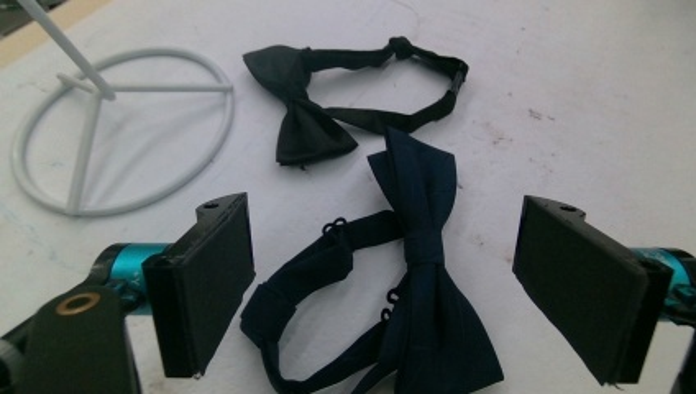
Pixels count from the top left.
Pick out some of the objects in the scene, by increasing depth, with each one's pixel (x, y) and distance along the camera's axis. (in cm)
black bow tie: [434, 340]; 14.1 cm
black bow tie: [309, 133]; 20.4 cm
white wire stand: [89, 79]; 25.4 cm

